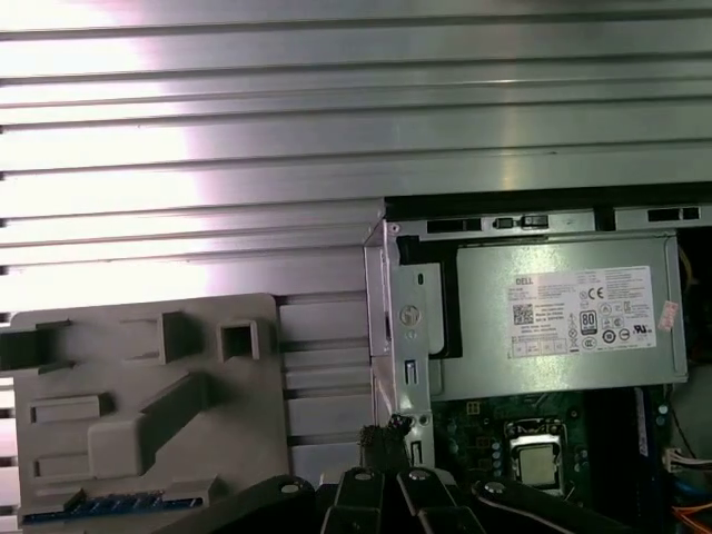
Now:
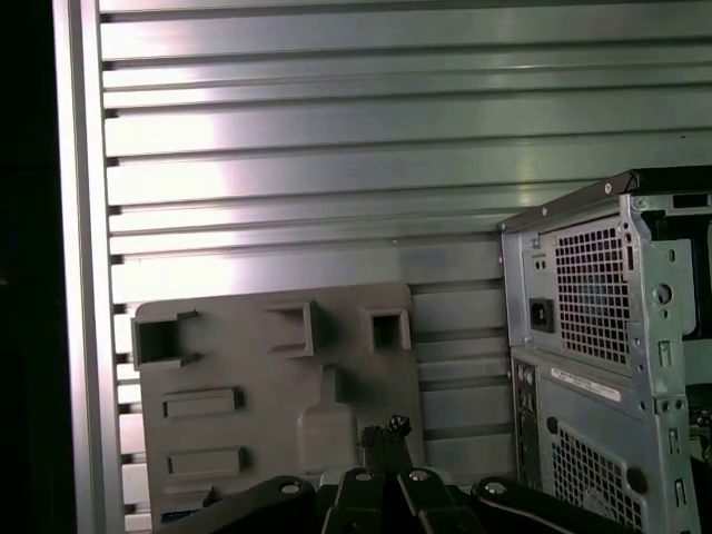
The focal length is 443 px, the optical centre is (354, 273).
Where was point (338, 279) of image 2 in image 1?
[209, 291]
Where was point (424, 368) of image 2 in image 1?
[290, 377]
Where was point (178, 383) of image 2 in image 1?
[49, 389]
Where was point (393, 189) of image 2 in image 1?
[263, 205]
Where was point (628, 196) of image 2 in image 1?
[384, 221]
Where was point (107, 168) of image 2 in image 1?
out of view
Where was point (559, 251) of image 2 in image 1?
hidden
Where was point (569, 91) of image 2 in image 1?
[438, 110]
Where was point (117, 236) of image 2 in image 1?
[1, 247]
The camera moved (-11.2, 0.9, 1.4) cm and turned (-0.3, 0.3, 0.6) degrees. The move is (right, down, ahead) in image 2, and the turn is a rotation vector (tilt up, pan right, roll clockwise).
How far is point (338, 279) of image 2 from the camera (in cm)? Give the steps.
Match in image 1: (209, 291)
Lens distortion: small
Without the rotation = (209, 291) rotated by (0.3, -0.3, -0.6) degrees = (207, 290)
Shift in x = 207 − 338 = -131 px
Pixels from centre = 207 − 354 = -147 px
Depth = (focal length × move right − pixels from centre × move ahead) / shift = (443 × (-11.2) − (-147) × 1.4) / (-131) = (-4961.6 − (-205.8)) / (-131) = -4755.8 / (-131) = 36.3 cm
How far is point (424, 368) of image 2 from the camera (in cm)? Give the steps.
Match in image 1: (290, 377)
Lens distortion: small
Without the rotation = (290, 377) rotated by (0.3, -0.3, -0.6) degrees = (289, 375)
Shift in x = 289 − 424 = -135 px
Pixels from centre = 289 − 354 = -65 px
Depth = (focal length × move right − pixels from centre × move ahead) / shift = (443 × (-11.2) − (-65) × 1.4) / (-135) = (-4961.6 − (-91)) / (-135) = -4870.6 / (-135) = 36.1 cm
